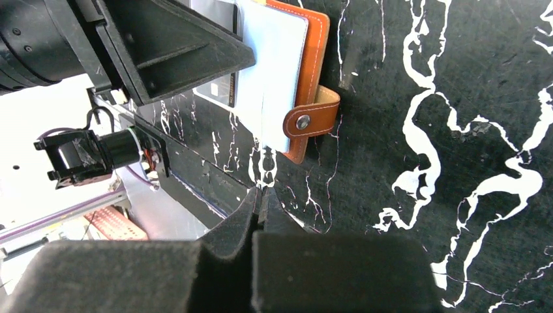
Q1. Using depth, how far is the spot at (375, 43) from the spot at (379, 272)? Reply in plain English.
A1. They're about 15.2 cm apart.

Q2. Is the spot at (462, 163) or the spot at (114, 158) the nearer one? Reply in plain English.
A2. The spot at (462, 163) is closer.

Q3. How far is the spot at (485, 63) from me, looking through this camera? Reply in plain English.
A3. Roughly 12.3 cm.

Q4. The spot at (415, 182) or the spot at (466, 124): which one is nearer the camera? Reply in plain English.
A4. That's the spot at (466, 124).

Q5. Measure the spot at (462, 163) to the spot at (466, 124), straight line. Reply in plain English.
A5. Best guess: 2.1 cm.

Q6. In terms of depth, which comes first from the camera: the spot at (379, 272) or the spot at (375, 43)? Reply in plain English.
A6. The spot at (379, 272) is nearer the lens.

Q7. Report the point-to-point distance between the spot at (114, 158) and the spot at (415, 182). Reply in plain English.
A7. Estimated: 46.9 cm.

